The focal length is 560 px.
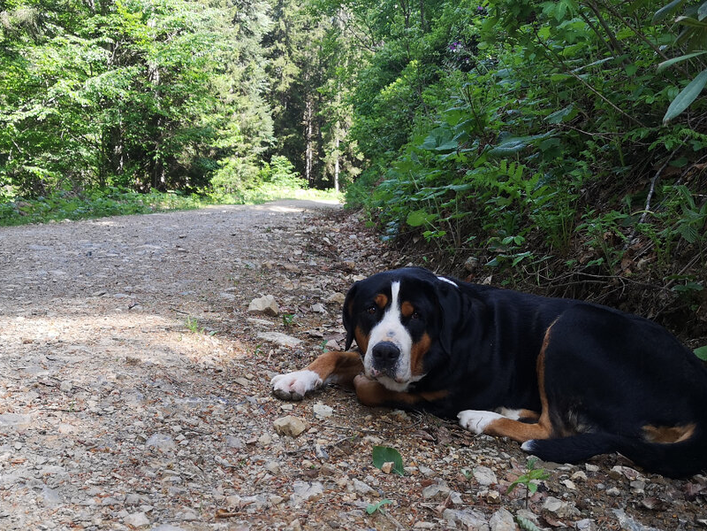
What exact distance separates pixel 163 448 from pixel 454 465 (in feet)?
4.49

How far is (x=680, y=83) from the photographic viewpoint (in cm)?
427

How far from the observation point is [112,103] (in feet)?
74.6

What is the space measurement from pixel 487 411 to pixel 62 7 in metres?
25.1

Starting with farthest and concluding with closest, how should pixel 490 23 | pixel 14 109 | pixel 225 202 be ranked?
pixel 225 202 → pixel 14 109 → pixel 490 23

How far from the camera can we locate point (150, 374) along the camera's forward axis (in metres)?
3.17

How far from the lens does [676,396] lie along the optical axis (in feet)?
9.81

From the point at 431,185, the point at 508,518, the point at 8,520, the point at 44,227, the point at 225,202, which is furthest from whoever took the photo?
the point at 225,202

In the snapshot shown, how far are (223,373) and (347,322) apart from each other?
827 mm

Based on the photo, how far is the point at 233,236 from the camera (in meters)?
8.56

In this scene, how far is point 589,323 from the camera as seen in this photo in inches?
133

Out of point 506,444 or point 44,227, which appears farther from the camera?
point 44,227

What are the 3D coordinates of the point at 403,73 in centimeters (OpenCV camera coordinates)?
(113, -436, 1288)

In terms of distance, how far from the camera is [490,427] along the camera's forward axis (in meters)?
3.19

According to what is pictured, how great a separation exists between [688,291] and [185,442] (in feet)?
10.4

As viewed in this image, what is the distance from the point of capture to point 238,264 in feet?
21.5

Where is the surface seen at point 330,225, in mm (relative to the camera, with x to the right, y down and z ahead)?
(-470, -828, 11601)

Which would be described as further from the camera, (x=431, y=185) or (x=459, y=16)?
(x=459, y=16)

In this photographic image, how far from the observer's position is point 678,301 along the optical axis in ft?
12.3

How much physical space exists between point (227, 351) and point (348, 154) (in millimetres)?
41253

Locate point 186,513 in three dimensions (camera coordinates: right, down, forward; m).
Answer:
(-0.61, 0.91, 2.06)

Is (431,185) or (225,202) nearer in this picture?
(431,185)

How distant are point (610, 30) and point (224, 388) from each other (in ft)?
11.4
